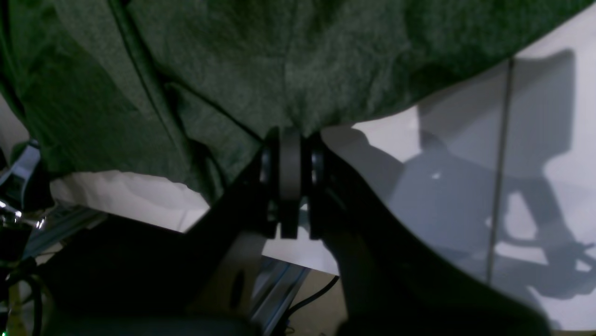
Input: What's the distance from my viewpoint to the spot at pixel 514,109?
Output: 3.5 in
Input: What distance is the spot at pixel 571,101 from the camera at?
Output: 3.1 in
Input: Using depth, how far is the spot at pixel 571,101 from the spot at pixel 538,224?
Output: 1.9 in
